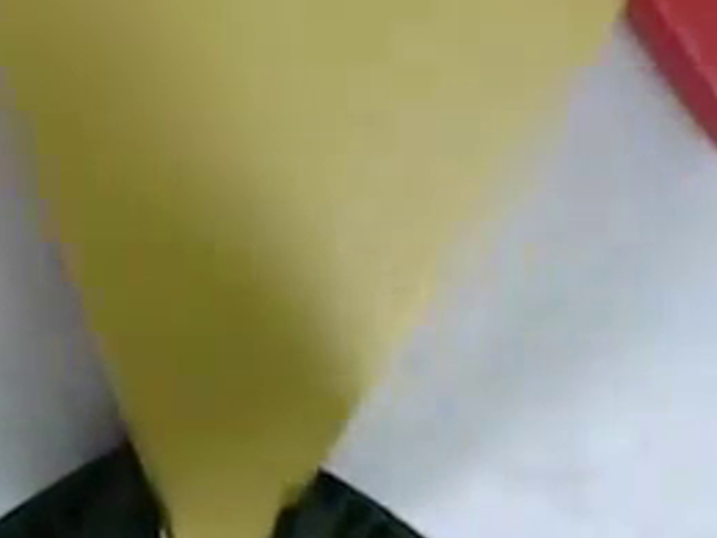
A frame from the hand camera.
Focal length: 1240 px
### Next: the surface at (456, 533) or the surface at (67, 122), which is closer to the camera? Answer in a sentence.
From the camera's viewpoint, the closer of the surface at (456, 533) and the surface at (67, 122) is the surface at (67, 122).

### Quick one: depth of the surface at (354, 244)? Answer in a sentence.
Looking through the camera, the surface at (354, 244) is about 3.8 inches away.

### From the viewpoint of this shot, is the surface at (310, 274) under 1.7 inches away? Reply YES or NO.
NO

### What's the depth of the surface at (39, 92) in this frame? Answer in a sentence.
The estimated depth of the surface at (39, 92) from the camera is 3.5 inches.

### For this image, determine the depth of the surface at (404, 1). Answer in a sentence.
The surface at (404, 1) lies at roughly 3.5 inches from the camera.

